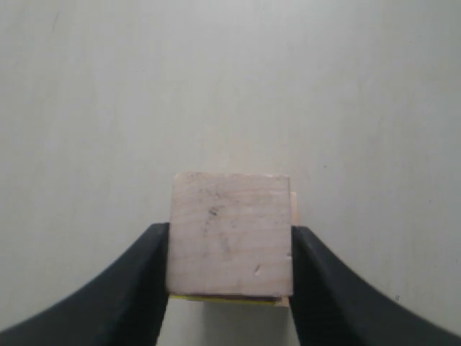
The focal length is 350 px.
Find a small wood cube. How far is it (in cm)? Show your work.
Position in the image: (229, 248)
Endpoints: (169, 233), (290, 236)
Size in pixels = √((290 − 169)² + (236 − 233)²) = 121 px
True size ≈ 3.8 cm
Distance = focal length × true size ÷ size in pixels = 350 × 3.8 ÷ 121 = 11.0 cm
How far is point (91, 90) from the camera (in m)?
0.409
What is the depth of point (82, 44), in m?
0.429
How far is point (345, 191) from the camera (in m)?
0.347
